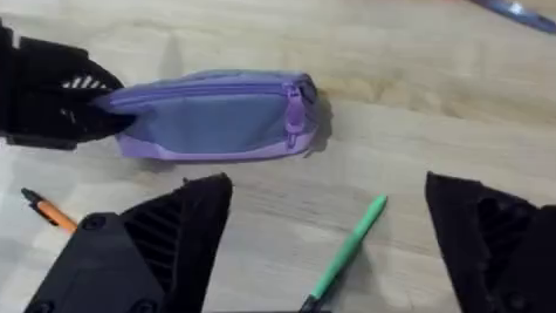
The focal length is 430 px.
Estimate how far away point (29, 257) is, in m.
0.457
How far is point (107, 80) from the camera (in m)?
0.401
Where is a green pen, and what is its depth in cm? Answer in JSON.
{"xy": [345, 253], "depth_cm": 38.7}
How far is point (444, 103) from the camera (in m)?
0.423
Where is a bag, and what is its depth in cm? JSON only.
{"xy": [215, 115], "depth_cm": 37.5}
